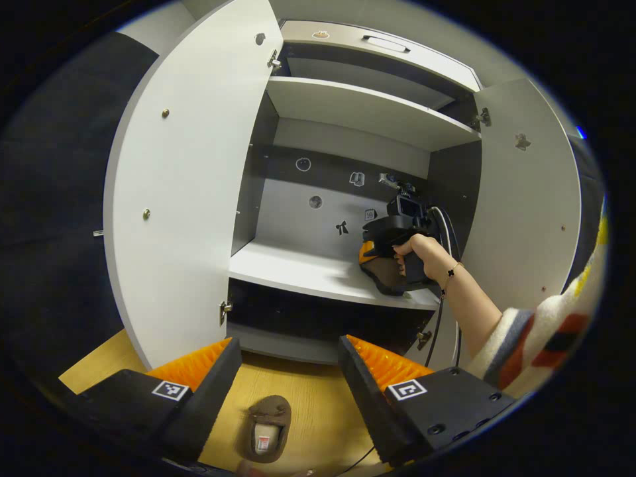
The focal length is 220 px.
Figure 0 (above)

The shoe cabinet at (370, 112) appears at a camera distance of 42.3 centimeters.
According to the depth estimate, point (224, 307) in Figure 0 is 37.4 centimeters from the camera.
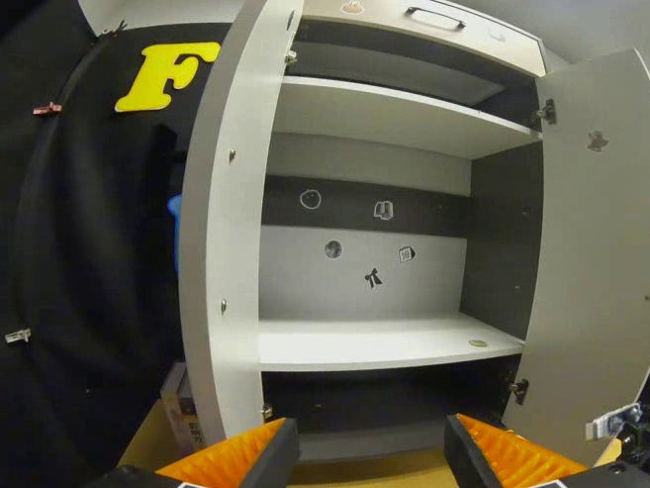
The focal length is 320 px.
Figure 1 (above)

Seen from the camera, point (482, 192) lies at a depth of 67.4 centimeters.
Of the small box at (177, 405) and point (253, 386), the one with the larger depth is the small box at (177, 405).
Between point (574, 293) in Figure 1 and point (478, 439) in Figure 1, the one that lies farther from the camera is point (574, 293) in Figure 1.
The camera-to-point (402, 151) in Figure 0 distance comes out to 57.9 centimeters.
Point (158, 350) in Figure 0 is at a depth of 15.4 centimeters.
